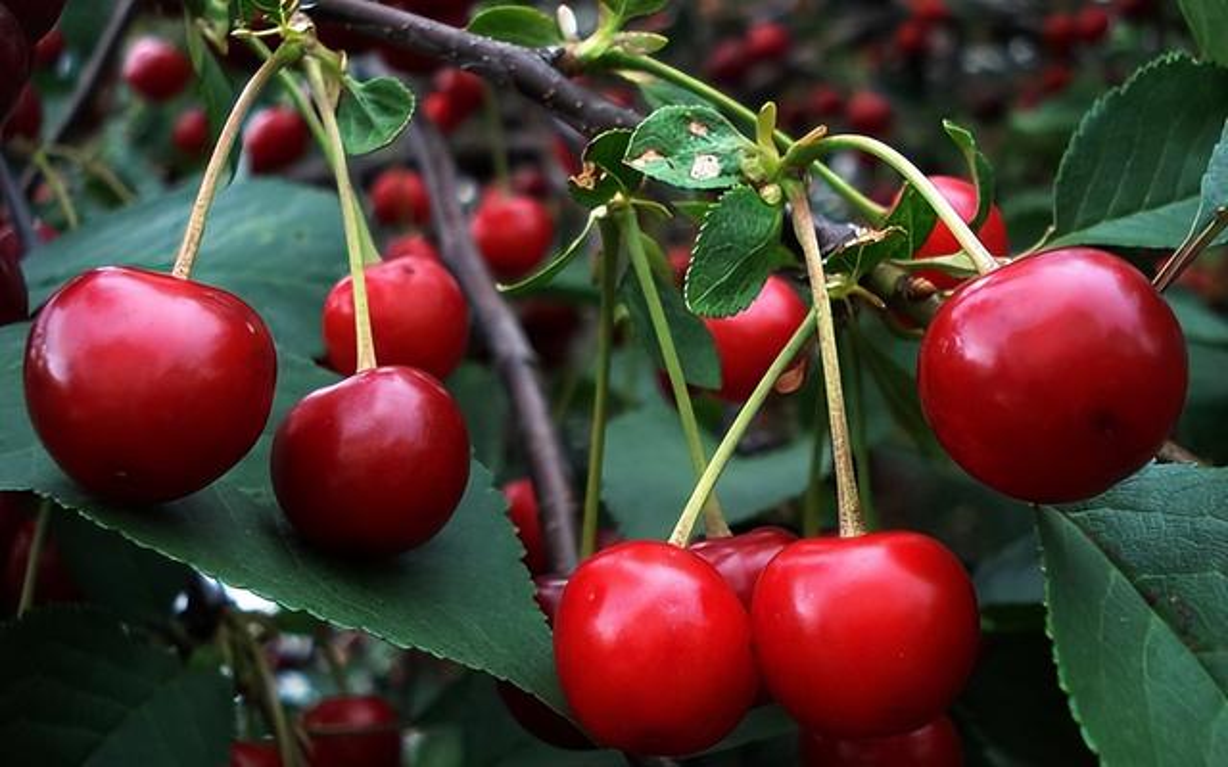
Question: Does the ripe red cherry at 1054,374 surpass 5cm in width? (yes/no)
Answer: no

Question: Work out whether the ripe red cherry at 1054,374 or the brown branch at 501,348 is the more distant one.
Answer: brown branch

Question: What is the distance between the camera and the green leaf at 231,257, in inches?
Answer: 10.3

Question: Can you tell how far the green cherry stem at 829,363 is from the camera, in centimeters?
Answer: 17.9

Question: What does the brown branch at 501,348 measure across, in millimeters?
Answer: 4

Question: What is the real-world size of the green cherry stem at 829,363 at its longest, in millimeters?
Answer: 30

